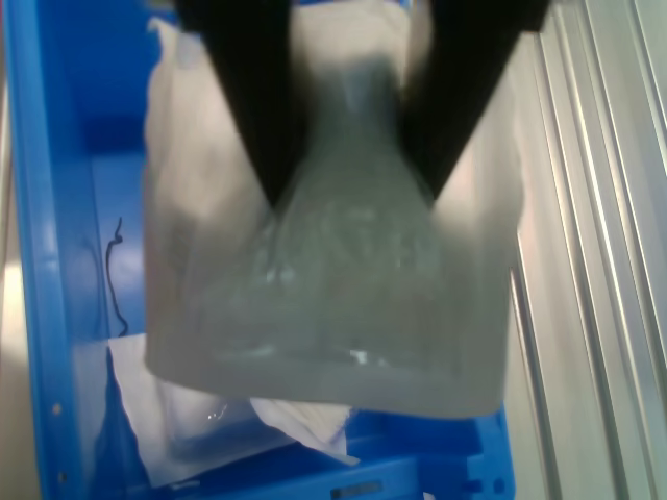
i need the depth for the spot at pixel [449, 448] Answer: roughly 24.7cm
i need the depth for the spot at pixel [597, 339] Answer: roughly 38.1cm
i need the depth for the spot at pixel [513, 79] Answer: roughly 42.1cm
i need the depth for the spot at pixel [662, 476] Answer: roughly 36.5cm
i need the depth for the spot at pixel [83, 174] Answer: roughly 30.7cm
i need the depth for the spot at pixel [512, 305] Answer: roughly 37.7cm
